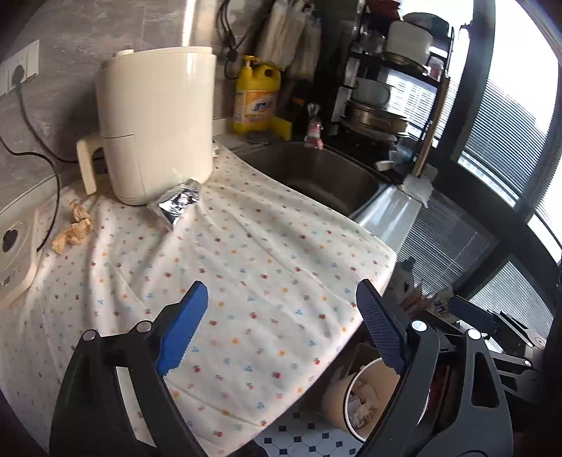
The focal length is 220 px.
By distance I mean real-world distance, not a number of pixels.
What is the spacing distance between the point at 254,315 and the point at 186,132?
0.918 feet

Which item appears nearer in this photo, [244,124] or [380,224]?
[380,224]

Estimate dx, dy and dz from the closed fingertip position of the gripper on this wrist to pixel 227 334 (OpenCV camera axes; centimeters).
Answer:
(-5.7, 8.2, 7.5)

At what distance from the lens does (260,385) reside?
0.554ft

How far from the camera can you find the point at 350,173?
598 mm

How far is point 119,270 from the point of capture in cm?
22.7

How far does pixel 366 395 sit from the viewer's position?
0.47 meters

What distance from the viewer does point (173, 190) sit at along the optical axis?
30.4 centimetres

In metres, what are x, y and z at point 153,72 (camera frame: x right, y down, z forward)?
(-0.167, -0.201, 0.193)

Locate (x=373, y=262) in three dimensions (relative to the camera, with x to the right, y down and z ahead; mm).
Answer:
(143, 58, 309)

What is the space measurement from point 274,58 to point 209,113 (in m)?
0.35

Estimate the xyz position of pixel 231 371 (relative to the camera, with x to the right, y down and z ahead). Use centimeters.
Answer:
(-4.9, 14.6, 17.6)

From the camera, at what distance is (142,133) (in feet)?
0.79

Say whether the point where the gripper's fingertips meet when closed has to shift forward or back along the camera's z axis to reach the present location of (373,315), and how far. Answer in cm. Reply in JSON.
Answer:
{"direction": "back", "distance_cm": 4.2}

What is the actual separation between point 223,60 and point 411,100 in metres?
0.66

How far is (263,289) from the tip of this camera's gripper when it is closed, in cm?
13.3

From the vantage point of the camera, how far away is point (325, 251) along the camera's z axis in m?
0.31

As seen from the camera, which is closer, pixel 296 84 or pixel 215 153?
pixel 215 153

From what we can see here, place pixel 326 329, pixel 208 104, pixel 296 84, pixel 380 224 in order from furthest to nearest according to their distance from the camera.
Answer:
pixel 296 84, pixel 380 224, pixel 208 104, pixel 326 329

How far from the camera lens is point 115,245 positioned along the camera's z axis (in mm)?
254

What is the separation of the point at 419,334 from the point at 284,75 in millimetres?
744

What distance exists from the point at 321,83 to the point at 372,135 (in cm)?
26.3

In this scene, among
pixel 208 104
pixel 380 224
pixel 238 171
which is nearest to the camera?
pixel 208 104

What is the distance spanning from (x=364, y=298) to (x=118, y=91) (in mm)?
346

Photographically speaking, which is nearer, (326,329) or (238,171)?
(326,329)

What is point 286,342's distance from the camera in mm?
209

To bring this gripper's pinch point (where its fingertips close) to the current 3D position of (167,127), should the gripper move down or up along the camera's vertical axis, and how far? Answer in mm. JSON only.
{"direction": "up", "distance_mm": 177}
